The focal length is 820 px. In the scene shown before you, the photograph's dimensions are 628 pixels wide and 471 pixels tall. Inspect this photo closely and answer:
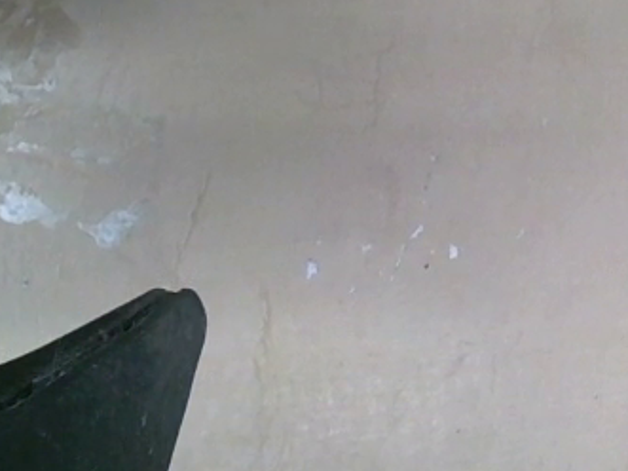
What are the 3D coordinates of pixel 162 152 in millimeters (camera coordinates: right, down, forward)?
(-63, -36, 366)

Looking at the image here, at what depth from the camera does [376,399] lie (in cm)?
40.5

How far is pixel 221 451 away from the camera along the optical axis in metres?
0.392

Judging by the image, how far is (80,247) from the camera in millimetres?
365

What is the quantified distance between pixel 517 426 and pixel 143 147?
23.3 centimetres

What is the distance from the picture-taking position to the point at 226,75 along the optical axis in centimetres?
36.7

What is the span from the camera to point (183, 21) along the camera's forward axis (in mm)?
360

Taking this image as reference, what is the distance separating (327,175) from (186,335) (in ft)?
0.784

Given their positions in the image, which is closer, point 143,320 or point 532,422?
point 143,320

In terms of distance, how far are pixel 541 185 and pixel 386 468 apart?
0.528 feet

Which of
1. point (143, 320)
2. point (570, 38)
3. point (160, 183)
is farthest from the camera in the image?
point (570, 38)

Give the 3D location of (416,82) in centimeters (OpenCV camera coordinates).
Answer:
(4.9, -7.3, 38.7)

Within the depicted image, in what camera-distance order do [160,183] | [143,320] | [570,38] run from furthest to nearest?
1. [570,38]
2. [160,183]
3. [143,320]

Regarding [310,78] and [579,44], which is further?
[579,44]

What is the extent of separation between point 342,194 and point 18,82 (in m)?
0.143

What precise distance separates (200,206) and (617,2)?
9.31 inches

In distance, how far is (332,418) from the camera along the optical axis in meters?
0.402

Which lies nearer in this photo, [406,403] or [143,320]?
[143,320]

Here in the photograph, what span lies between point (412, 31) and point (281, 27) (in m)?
0.062

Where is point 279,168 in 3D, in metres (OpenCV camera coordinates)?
(-0.014, -0.031, 0.379)

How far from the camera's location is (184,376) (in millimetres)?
148

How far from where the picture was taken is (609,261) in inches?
16.75

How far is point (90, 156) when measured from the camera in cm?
36.0
